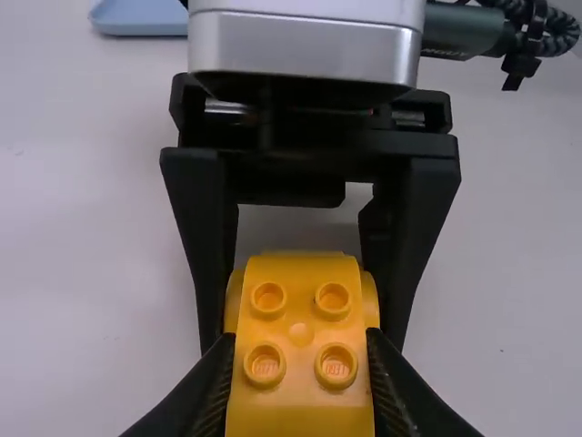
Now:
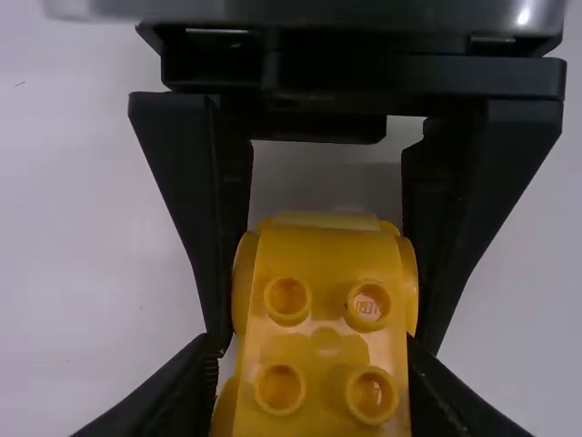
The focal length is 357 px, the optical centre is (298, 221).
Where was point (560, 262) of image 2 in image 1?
[473, 307]
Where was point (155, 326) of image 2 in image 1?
[122, 367]
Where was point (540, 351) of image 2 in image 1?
[463, 379]
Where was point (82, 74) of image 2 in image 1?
[76, 156]
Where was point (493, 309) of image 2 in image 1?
[423, 345]
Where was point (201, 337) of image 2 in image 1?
on the gripper
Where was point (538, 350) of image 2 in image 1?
[461, 378]
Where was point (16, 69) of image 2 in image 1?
[16, 151]
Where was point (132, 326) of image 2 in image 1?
[99, 368]
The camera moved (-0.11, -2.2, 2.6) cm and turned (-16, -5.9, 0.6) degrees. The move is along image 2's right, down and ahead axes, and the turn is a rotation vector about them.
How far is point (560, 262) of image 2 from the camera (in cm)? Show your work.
Same point in image 1: (473, 307)
Lens distortion: small
Without the rotation = (473, 307) rotated by (16, 5.9, -0.6) degrees = (516, 206)
Shift in y = 206 - 262 = -56 px
Pixels from centre = 206 - 221 = -15 px
Depth = (focal length * move down - pixels from centre * move ahead) / shift = (357 * (-2.2) - (-15) * 2.6) / (-56) = (-785.4 - (-39)) / (-56) = -746.4 / (-56) = 13.3 cm
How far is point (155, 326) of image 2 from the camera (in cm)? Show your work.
Same point in image 1: (122, 367)
Lens distortion: small
Without the rotation = (122, 367) rotated by (16, 5.9, -0.6) degrees = (177, 258)
Shift in y = 258 - 326 = -68 px
Pixels from centre = 258 - 221 = 37 px
Depth = (focal length * move down - pixels from centre * move ahead) / shift = (357 * (-2.2) - 37 * 2.6) / (-68) = (-785.4 - 96.2) / (-68) = -881.6 / (-68) = 13.0 cm
